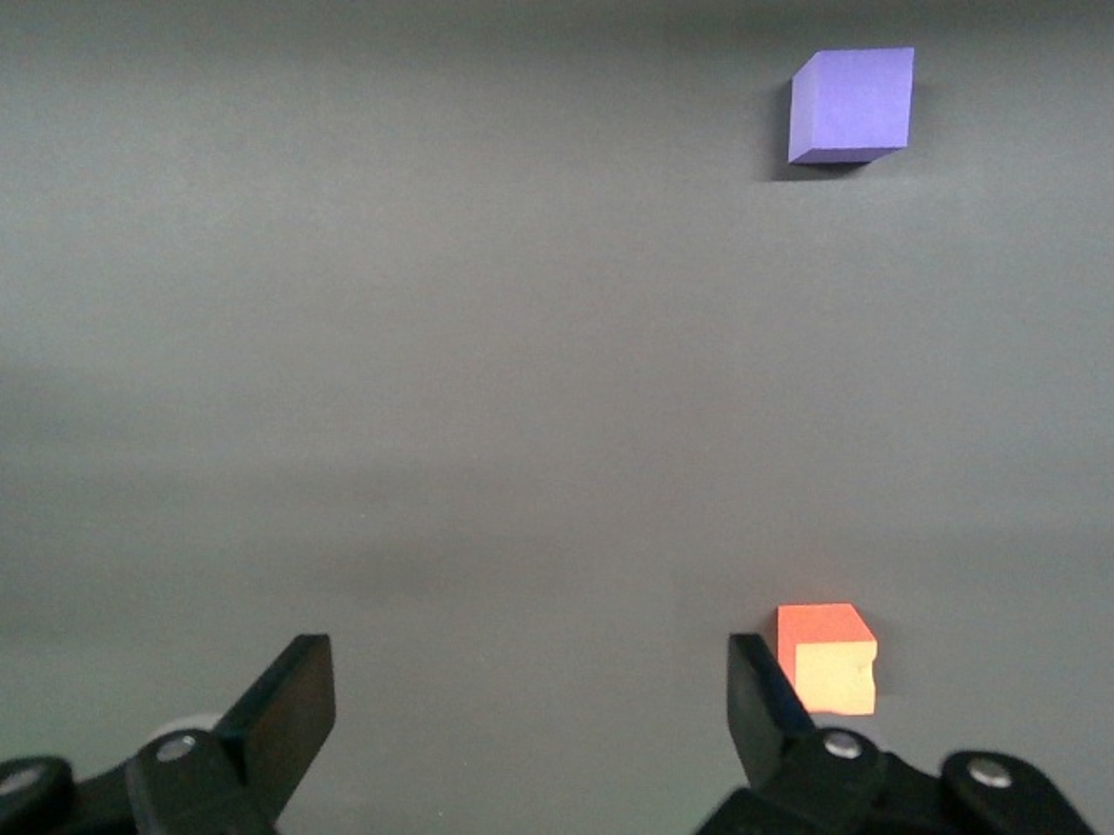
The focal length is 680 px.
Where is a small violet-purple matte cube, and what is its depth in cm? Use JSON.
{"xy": [852, 103], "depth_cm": 43.0}
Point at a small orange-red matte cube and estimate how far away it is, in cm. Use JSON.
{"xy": [825, 656], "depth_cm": 51.0}
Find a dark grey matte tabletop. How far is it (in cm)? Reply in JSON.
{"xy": [436, 348], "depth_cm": 54.1}
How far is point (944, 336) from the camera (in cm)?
51.1
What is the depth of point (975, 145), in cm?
48.2
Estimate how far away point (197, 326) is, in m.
0.552
